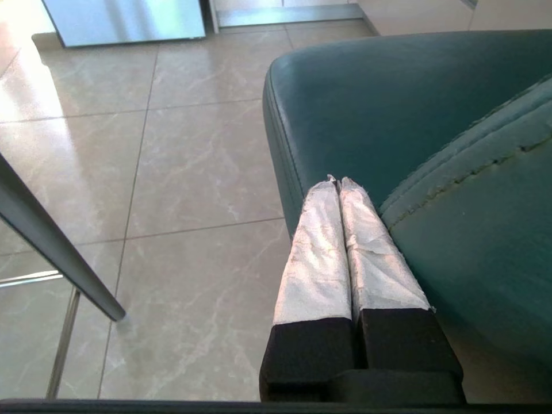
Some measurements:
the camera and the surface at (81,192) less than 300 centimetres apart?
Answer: yes
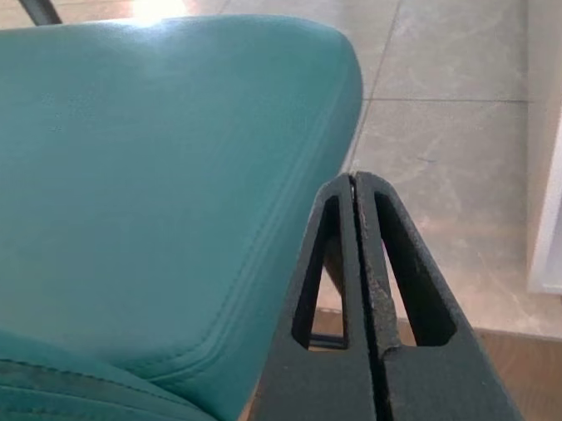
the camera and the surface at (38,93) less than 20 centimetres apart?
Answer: no
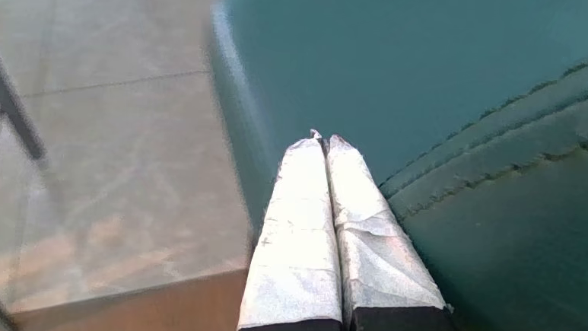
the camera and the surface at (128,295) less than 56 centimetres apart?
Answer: no
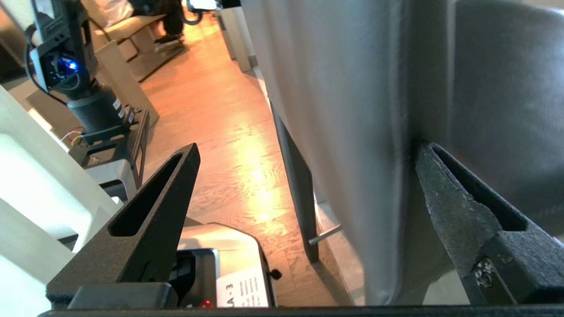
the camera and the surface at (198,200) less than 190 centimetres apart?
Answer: yes
